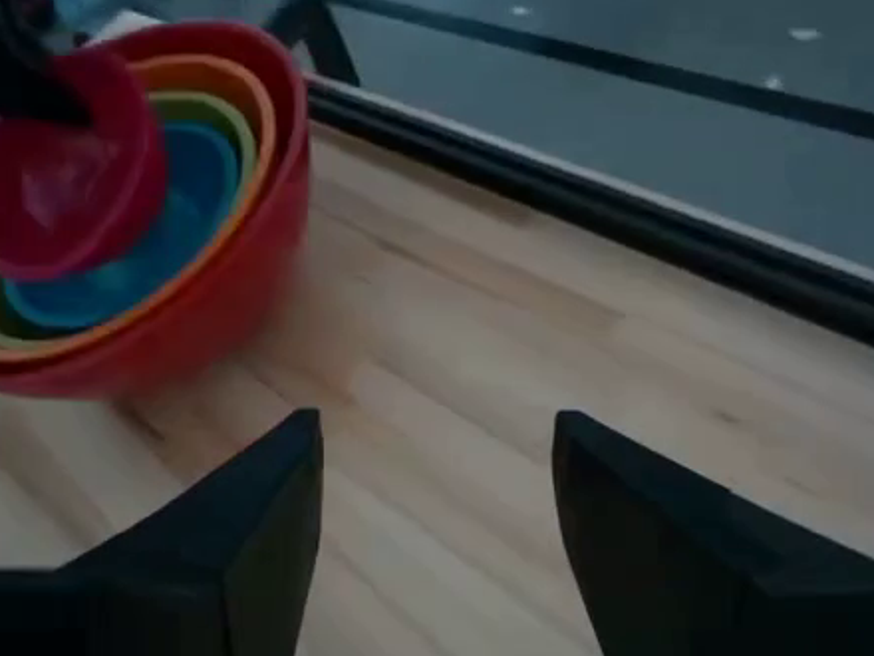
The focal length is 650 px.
Question: Up-down offset from the TCP line to the orange bowl located at [201, 72], per the wrist camera? (in mm)
Answer: 60 mm up.

Question: How far does the blue bowl located at [74, 301] sit to either side of the jaws? (in mm)
Answer: 166 mm to the left.

Question: Measure the sideways offset of the orange bowl located at [201, 72] from the jaws. (in mm)
Answer: 116 mm to the left.

Question: Forward gap along the gripper's pointing direction between gripper tips and the blue bowl located at [74, 301]? (in mm)
Answer: 217 mm.

Question: Project the fingertip-to-orange bowl located at [201, 72] vector onto the approach axis: how long is it? (in mm)
Answer: 318 mm.

